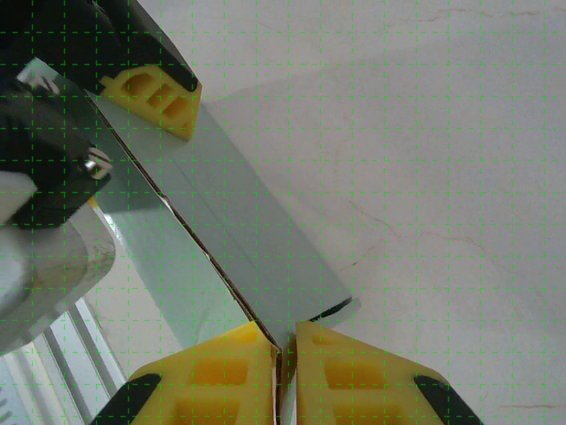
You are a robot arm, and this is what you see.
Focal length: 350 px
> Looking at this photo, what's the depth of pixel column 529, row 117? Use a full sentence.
The distance from the camera to pixel column 529, row 117 is 9.1 inches.
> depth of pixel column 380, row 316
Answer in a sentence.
The distance from the camera to pixel column 380, row 316 comes out to 9.2 inches.
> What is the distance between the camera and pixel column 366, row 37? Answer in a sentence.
The distance from the camera to pixel column 366, row 37 comes out to 10.4 inches.
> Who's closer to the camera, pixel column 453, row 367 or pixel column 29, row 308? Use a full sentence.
Between pixel column 453, row 367 and pixel column 29, row 308, the lens is nearest to pixel column 29, row 308.
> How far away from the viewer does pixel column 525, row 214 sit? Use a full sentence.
Seen from the camera, pixel column 525, row 214 lies at a depth of 8.8 inches.
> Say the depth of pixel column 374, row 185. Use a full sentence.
Pixel column 374, row 185 appears at a camera distance of 9.7 inches.
